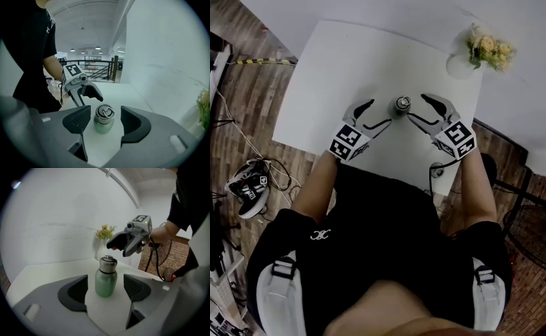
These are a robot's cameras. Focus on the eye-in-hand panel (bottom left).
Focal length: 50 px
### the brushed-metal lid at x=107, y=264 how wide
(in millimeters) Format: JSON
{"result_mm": 46}

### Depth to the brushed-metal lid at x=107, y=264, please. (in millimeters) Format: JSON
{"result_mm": 119}

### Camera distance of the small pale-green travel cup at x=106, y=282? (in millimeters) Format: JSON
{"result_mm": 120}

